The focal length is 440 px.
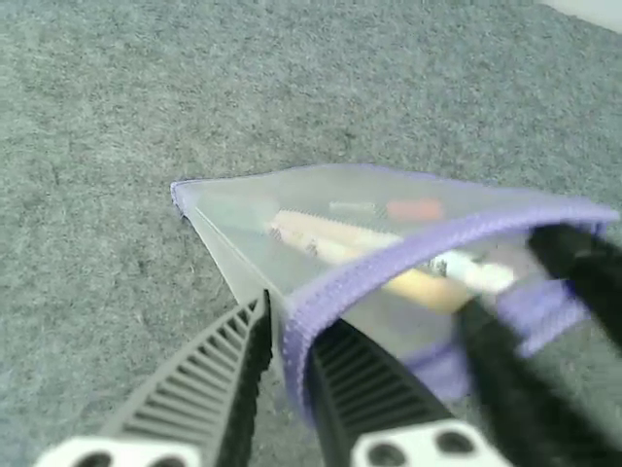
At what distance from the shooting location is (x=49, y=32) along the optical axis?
11.77 inches

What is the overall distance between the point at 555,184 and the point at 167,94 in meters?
0.339

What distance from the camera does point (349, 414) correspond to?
8.6cm

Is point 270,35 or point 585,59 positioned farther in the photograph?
point 585,59

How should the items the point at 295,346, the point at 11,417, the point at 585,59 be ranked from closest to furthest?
the point at 295,346 → the point at 11,417 → the point at 585,59

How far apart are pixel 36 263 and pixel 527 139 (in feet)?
1.320

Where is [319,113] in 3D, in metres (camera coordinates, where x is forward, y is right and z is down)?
(0.345, 0.008, -0.095)

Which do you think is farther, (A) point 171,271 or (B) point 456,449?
(A) point 171,271

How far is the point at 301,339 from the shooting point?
0.107 metres

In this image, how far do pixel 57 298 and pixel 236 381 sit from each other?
20.9cm

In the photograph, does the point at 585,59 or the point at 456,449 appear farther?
the point at 585,59

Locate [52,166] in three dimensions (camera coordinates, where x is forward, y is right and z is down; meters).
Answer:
(0.275, -0.160, -0.042)

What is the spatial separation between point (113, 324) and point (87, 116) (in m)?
0.138

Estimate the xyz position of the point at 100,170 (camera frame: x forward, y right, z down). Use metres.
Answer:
(0.284, -0.134, -0.041)

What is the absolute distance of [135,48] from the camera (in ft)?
1.032

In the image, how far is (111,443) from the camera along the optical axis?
0.073 meters

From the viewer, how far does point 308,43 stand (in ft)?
1.183

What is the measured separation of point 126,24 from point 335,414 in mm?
327

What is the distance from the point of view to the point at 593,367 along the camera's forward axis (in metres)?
0.356

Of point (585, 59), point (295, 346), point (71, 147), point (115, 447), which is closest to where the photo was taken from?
point (115, 447)

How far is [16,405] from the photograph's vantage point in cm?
23.7

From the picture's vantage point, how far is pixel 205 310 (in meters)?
0.278

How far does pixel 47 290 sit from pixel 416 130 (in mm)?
293
